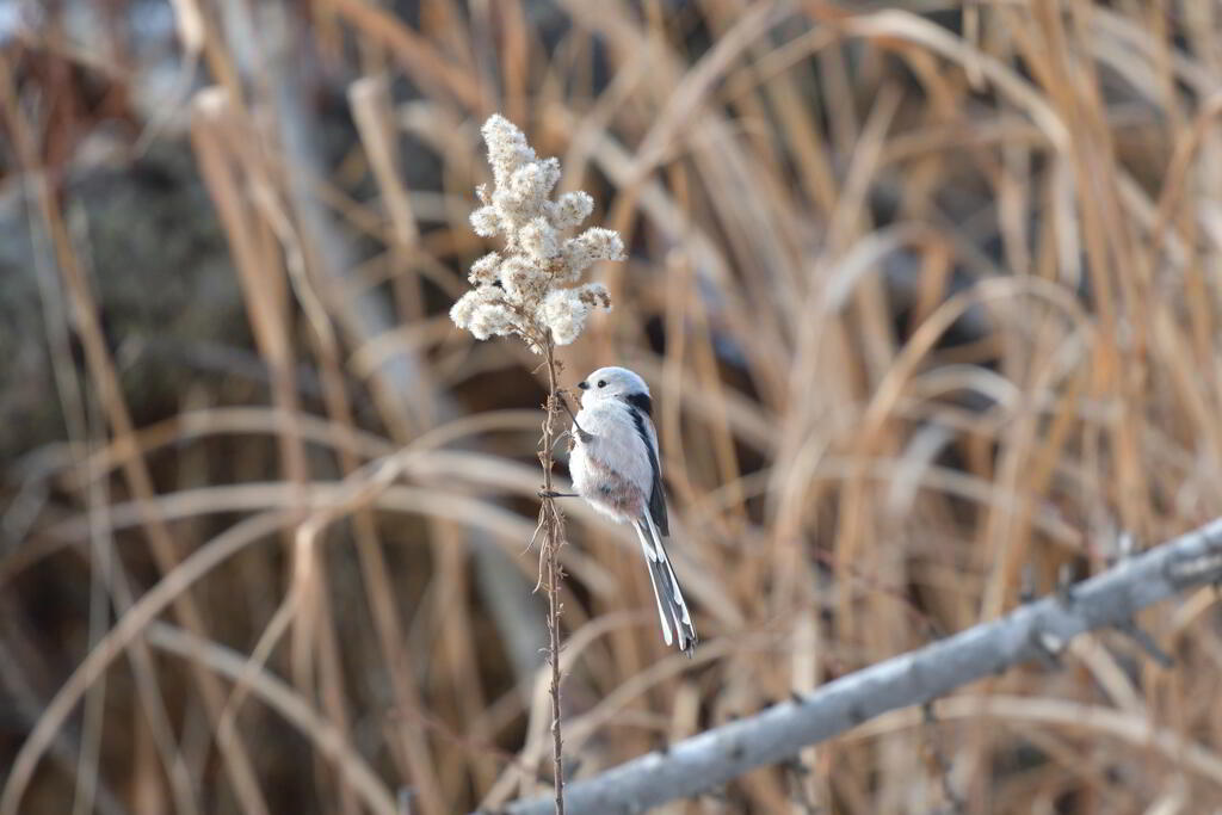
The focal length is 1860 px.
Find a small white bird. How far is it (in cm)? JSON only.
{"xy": [629, 480], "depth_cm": 87.5}
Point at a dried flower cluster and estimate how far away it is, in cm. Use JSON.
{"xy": [530, 251], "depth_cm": 77.1}
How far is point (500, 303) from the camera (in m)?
0.786
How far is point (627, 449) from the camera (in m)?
0.887
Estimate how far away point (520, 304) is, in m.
0.786
